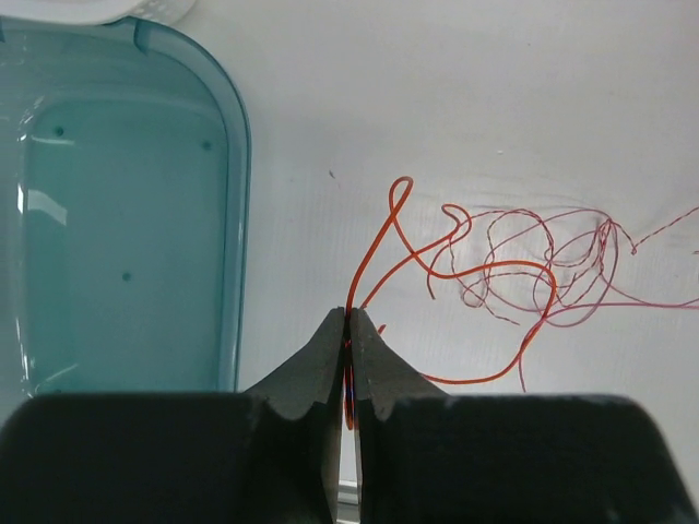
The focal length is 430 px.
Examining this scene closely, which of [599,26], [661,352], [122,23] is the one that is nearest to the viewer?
[122,23]

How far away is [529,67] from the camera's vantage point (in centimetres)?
32.1

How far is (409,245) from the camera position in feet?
1.160

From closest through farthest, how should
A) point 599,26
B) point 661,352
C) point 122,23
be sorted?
point 122,23
point 599,26
point 661,352

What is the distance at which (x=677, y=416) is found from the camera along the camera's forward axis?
0.355 meters

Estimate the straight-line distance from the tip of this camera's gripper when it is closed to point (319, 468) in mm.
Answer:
94

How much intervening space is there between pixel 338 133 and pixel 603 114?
8.13 inches

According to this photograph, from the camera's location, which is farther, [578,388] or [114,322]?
[114,322]

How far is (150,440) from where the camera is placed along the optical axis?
0.033 m

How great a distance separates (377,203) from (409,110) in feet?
0.251

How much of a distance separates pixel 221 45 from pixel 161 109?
0.236 feet

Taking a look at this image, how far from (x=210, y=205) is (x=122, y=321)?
133 millimetres

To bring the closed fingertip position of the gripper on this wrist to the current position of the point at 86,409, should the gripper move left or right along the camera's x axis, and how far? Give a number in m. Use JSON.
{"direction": "left", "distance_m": 0.018}

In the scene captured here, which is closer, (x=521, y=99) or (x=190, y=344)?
(x=521, y=99)

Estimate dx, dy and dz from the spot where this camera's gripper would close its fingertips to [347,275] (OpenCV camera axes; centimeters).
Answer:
(1.1, -1.6, 21.3)

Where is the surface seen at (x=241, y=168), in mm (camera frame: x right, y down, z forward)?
(-60, -67, 276)

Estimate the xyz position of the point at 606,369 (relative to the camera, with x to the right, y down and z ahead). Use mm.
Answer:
(229, 80, 355)

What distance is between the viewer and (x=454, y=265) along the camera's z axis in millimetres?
353

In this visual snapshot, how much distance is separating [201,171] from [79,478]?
14.08 inches

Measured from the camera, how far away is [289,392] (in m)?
0.079

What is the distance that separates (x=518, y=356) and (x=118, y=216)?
36.2 centimetres

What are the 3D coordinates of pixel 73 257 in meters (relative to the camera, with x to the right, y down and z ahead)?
(-0.231, -0.015, 0.384)

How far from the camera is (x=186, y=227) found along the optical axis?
37.1cm

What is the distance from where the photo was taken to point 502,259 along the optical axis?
34.8 centimetres

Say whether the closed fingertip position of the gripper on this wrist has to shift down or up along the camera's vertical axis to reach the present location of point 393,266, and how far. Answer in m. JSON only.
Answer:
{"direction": "up", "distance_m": 0.023}

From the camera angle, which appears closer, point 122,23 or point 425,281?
point 122,23

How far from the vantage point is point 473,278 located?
0.353m
